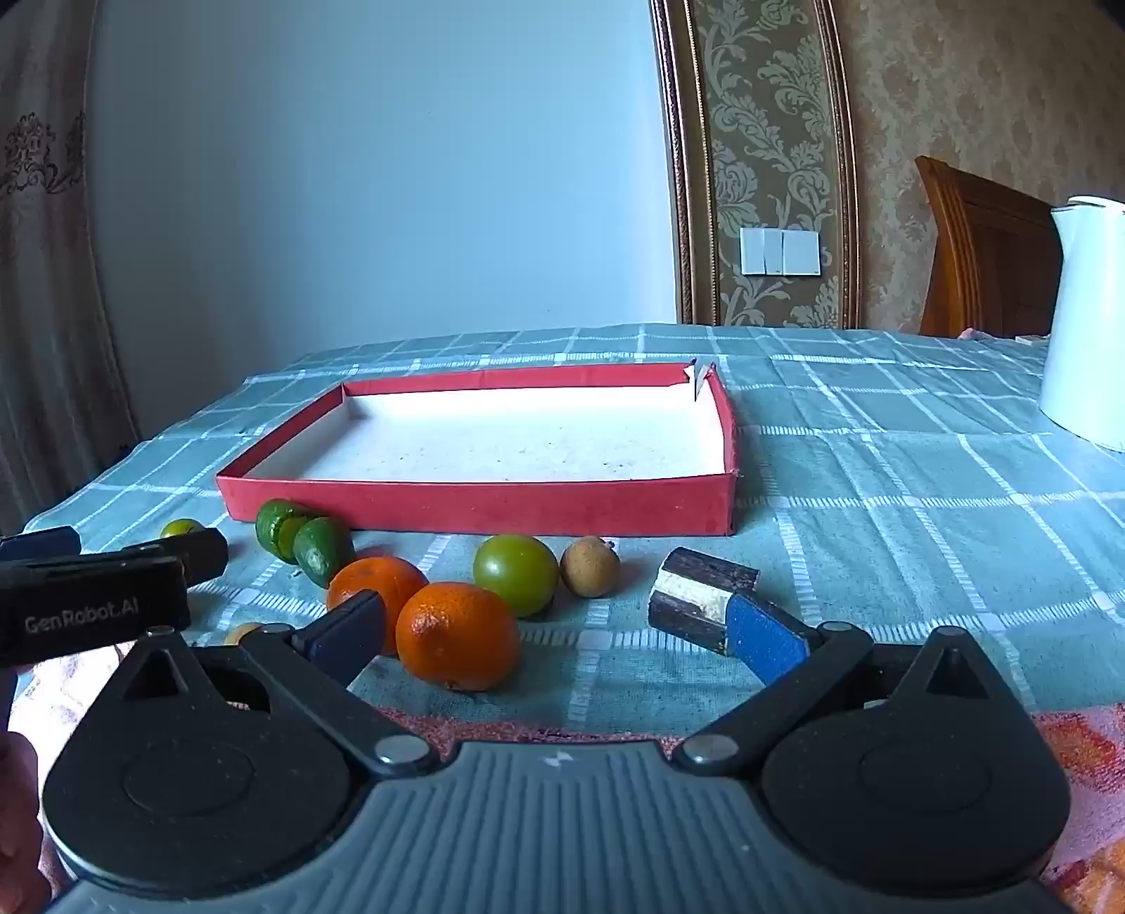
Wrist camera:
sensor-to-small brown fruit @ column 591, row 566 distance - 213 millimeters.
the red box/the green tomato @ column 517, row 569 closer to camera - The green tomato.
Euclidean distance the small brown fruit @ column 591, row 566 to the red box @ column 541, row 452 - 156 millimeters.
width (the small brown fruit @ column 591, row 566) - 25 millimeters.
